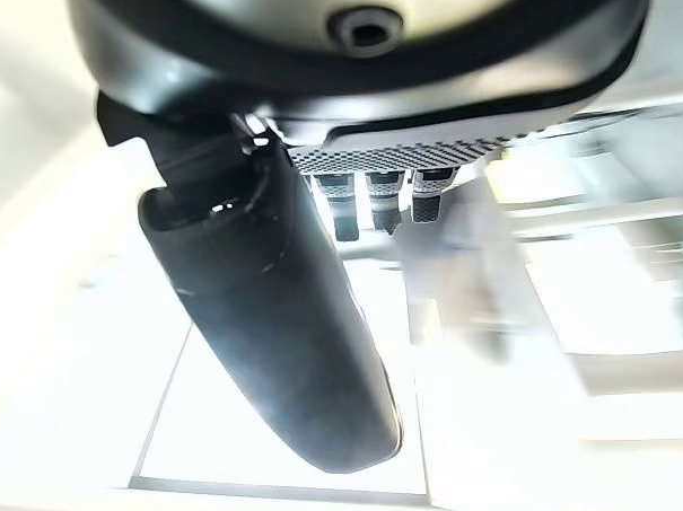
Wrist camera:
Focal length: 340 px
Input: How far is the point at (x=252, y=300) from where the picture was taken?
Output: 68 mm.
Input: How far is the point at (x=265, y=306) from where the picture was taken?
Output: 69 mm.
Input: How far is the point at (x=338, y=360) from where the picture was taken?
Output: 84 mm.
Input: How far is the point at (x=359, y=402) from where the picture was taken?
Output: 91 mm.
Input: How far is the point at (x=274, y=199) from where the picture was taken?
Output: 69 mm.
